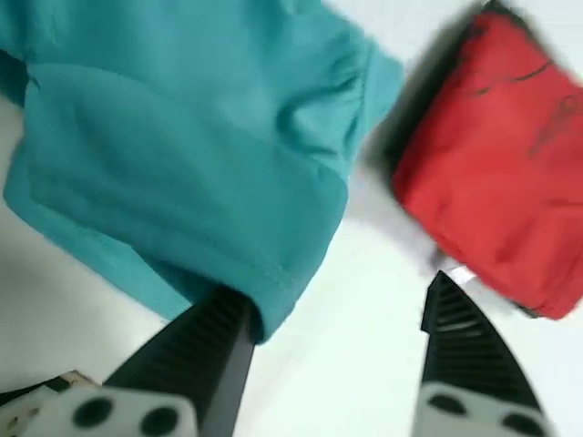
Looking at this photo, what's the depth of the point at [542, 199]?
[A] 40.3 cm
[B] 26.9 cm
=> B
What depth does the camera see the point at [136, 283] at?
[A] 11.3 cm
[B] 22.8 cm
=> B
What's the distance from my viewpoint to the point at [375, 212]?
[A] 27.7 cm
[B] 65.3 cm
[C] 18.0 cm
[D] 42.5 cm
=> A
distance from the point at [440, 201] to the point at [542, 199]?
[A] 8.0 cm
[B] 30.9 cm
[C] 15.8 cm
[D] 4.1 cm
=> A
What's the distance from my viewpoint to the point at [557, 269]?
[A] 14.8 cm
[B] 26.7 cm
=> B
